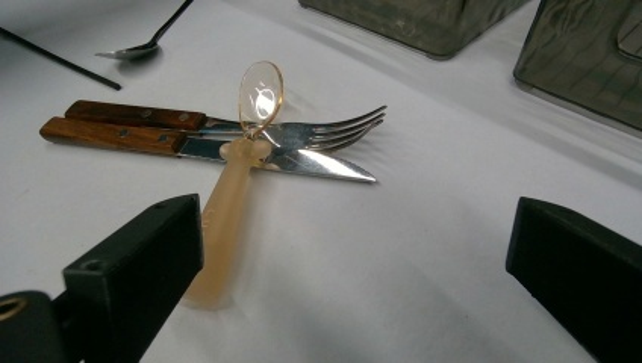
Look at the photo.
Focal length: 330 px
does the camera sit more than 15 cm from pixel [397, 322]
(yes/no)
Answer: no
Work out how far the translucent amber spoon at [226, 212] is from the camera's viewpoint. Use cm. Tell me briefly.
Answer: Looking through the camera, the translucent amber spoon at [226, 212] is about 14.0 cm away.
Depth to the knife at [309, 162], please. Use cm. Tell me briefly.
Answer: From where the picture was taken, the knife at [309, 162] is about 16.3 cm away.
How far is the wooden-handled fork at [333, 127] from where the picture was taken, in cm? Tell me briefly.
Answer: Along the camera's viewing axis, the wooden-handled fork at [333, 127] is 17.3 cm out.
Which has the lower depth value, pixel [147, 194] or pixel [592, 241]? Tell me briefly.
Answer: Out of pixel [147, 194] and pixel [592, 241], closest to the camera is pixel [592, 241].
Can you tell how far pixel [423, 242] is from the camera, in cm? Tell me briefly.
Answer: The depth of pixel [423, 242] is 13.3 cm.
